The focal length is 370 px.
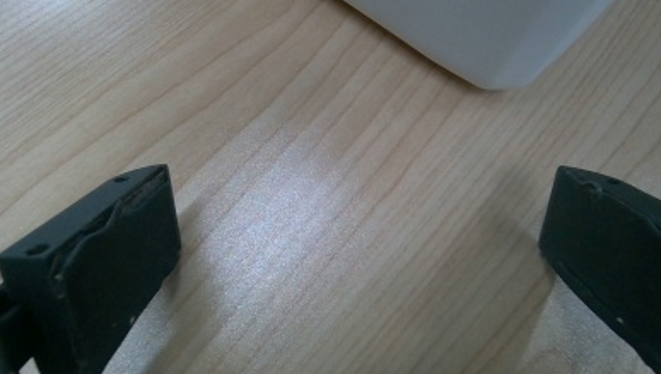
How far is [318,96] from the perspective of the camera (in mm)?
117

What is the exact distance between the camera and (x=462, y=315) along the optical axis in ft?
0.30

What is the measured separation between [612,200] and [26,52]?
16.8 cm

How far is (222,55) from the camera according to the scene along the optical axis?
0.401 ft

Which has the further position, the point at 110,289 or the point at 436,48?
the point at 436,48

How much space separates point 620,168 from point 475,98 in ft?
0.15

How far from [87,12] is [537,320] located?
0.556 feet

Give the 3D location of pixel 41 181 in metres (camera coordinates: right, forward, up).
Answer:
(-0.081, 0.104, 0.001)

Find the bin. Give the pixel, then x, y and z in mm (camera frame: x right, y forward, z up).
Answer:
(487, 23), at (40, 93, 42)

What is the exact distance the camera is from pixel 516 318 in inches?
3.63

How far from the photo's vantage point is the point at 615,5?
134 millimetres

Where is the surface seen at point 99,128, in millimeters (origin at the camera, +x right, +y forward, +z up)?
(-69, 111, 17)

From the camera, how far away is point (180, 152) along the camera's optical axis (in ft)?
0.36

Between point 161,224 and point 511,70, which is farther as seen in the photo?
point 511,70

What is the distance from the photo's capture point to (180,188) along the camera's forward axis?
0.342ft

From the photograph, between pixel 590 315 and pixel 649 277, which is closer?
pixel 649 277

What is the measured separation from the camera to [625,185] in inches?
2.87

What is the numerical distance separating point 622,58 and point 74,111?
0.591ft
